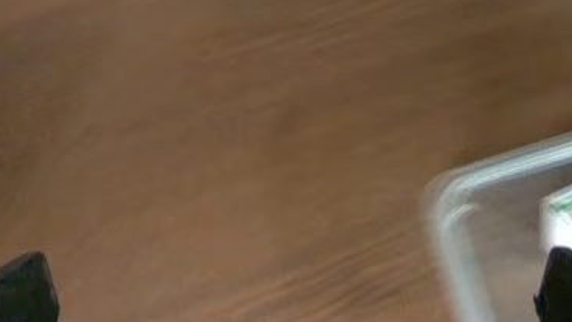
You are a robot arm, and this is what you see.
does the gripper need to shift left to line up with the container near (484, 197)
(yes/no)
No
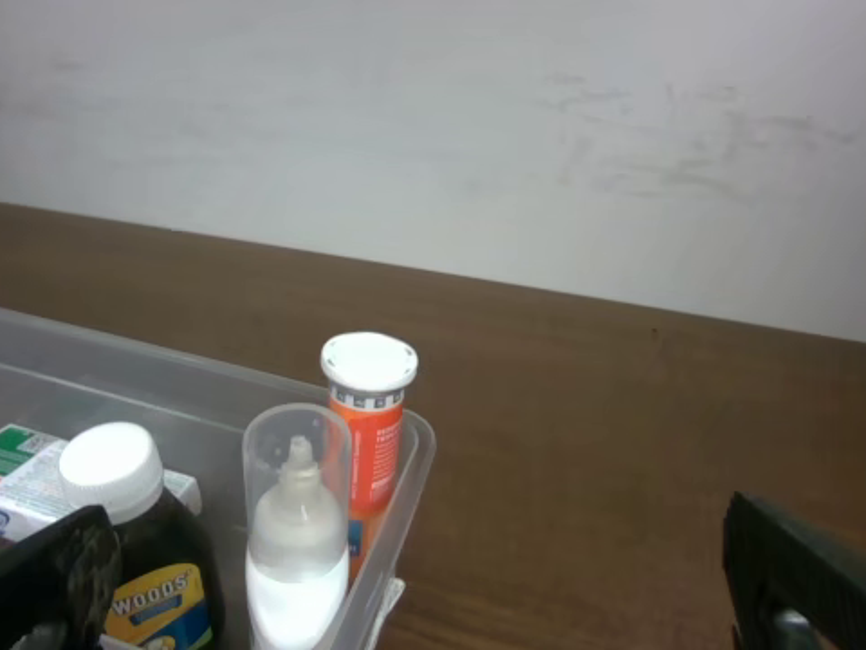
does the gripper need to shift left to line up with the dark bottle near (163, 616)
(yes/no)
Yes
